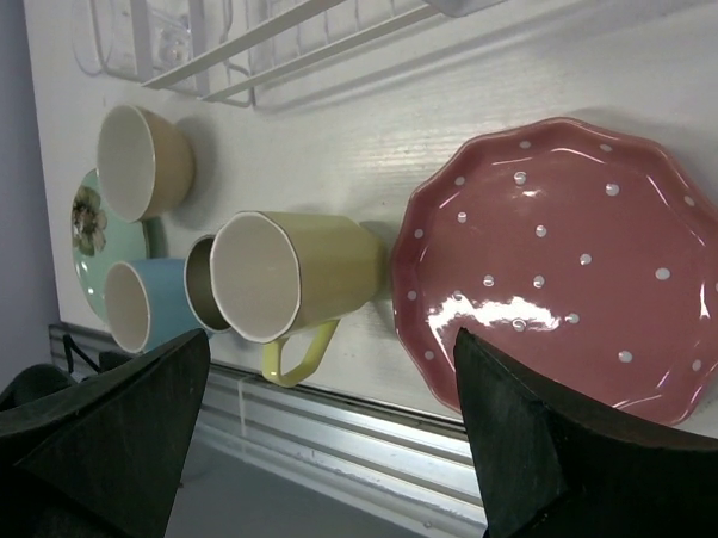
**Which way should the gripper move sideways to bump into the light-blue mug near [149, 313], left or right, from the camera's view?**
left

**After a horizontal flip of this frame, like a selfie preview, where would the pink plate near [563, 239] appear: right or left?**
left

